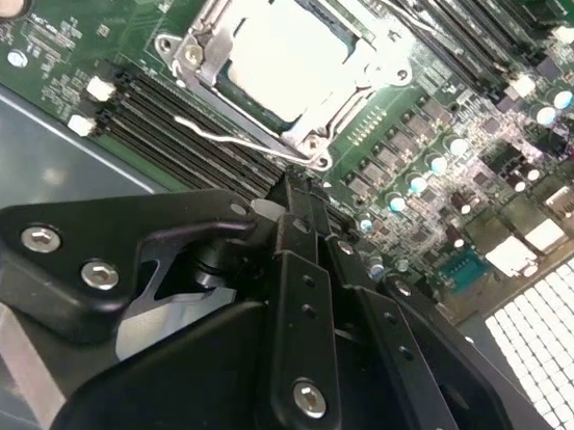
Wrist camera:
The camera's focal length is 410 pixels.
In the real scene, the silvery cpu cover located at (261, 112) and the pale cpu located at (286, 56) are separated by 2.9 cm, point to point.
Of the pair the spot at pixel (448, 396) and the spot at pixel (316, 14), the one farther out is the spot at pixel (316, 14).
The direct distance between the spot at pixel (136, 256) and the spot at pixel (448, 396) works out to 7.6 cm.
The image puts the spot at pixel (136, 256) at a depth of 7.7 cm.
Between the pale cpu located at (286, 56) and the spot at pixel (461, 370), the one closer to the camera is the spot at pixel (461, 370).
